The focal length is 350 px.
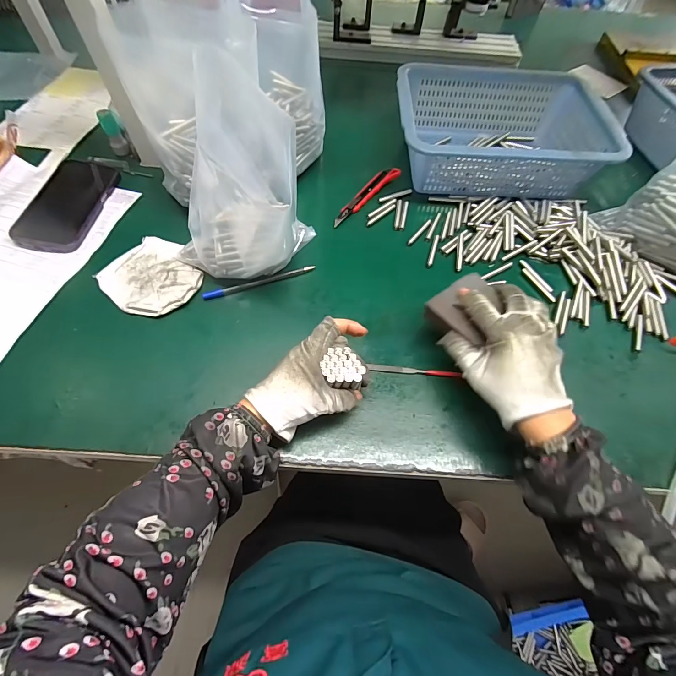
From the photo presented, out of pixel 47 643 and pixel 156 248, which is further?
pixel 156 248

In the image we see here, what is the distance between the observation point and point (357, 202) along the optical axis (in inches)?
20.60

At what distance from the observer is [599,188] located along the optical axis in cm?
71.4

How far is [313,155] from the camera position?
55.0 cm

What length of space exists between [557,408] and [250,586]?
1.216 ft

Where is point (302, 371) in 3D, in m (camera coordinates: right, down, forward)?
(-0.032, 0.030, 0.318)

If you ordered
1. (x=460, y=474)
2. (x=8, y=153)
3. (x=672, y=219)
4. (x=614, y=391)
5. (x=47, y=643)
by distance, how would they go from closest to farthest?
(x=47, y=643) < (x=460, y=474) < (x=614, y=391) < (x=672, y=219) < (x=8, y=153)

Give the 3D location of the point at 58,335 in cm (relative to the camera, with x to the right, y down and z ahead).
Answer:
(-31.4, -0.3, 39.6)

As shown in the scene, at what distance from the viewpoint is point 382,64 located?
0.79m

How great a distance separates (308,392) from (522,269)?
350 mm

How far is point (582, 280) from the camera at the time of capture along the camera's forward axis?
463 mm

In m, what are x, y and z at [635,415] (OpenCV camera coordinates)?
(0.324, 0.085, 0.383)

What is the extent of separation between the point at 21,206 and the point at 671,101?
975 millimetres

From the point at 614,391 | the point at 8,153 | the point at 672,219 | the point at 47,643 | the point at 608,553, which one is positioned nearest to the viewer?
the point at 47,643

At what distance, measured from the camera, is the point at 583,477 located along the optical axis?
272mm

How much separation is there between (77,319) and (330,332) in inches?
12.02

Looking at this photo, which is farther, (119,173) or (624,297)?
(119,173)

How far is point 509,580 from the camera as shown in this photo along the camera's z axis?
2.823 ft

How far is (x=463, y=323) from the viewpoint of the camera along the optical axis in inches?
13.99

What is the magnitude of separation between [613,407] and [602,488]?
166mm

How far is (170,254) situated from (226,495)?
32.8 centimetres

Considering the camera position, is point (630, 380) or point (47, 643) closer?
point (47, 643)

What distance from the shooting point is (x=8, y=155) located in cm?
52.4
